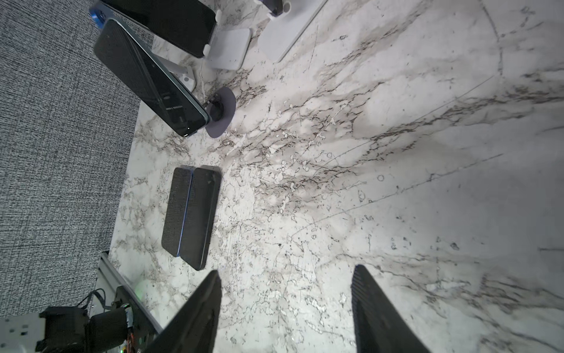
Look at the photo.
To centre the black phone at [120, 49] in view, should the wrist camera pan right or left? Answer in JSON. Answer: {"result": "left"}
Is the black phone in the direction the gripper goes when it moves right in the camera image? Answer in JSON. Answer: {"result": "no"}
